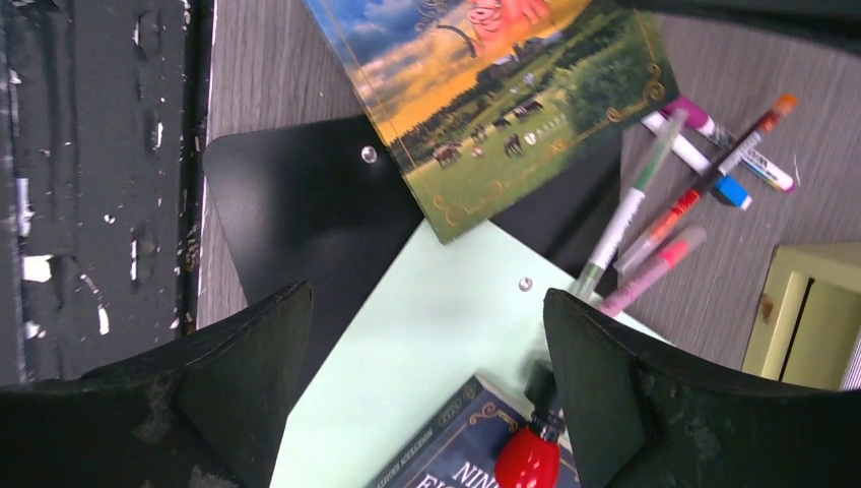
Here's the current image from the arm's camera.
Looking at the dark blue book at pixel <447, 458>, you'd find the gripper off to the left in this shot.
Vertical direction in the photo, the dark blue book at pixel <447, 458> to the pale green clipboard at pixel <447, 322>: up.
The gripper backs away from the pale green clipboard at pixel <447, 322> by moving to the left.
